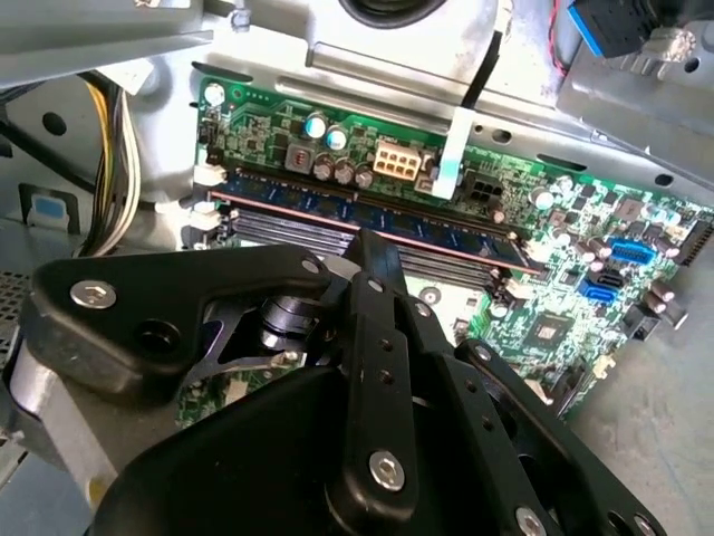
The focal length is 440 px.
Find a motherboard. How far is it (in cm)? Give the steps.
Position in the image: (578, 290)
Edges: (197, 155), (678, 327)
Size in pixels = sqrt((678 - 197)**2 + (327 - 155)**2) = 511 px
Physical size ~ 25.0 cm
Distance = focal length * physical size / size in pixels = 440 * 25.0 / 511 = 21.5 cm
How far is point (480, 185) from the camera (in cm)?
19.2
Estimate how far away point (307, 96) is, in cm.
18.7
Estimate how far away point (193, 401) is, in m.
0.27
